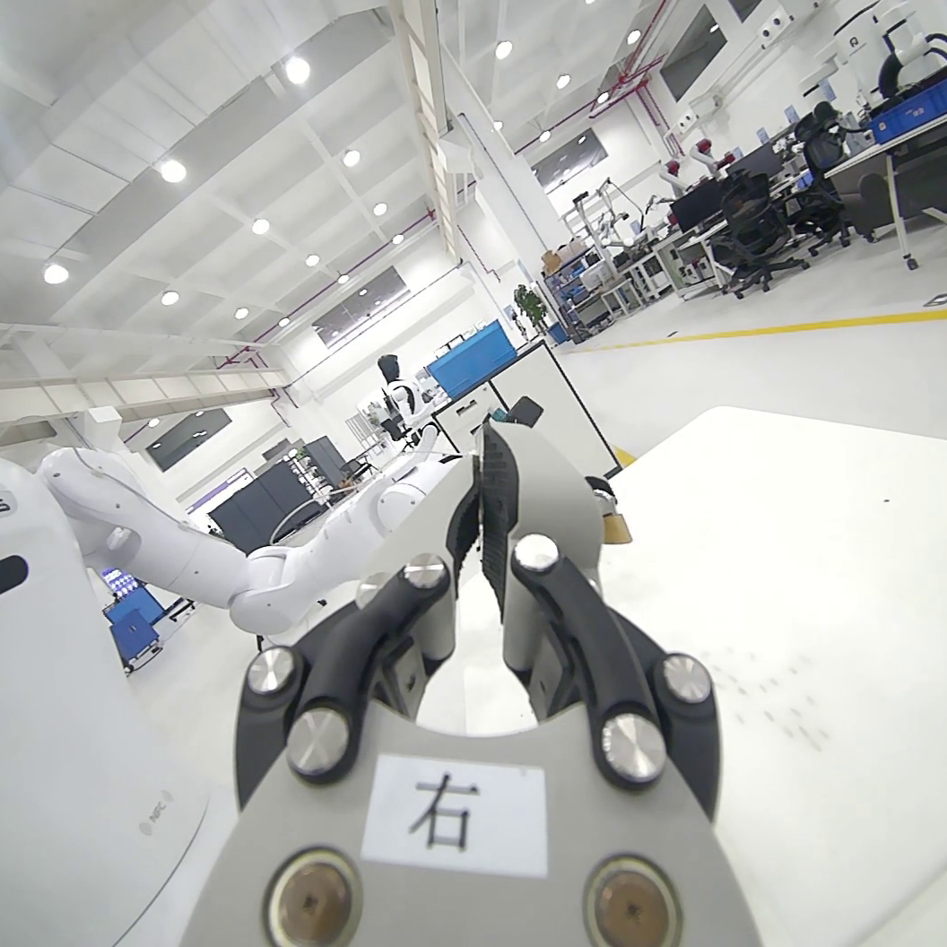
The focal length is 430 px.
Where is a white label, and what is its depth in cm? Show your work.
Position in the image: (484, 800)
Edge pixels: (369, 808), (546, 824)
Size in pixels = √((546 − 369)² + (824 − 808)²) = 178 px
Physical size ≈ 2.4 cm
Distance = focal length × physical size ÷ size in pixels = 430 × 2.4 ÷ 178 = 5.8 cm
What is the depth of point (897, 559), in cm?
33.7
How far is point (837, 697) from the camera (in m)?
0.28
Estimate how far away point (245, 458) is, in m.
6.52
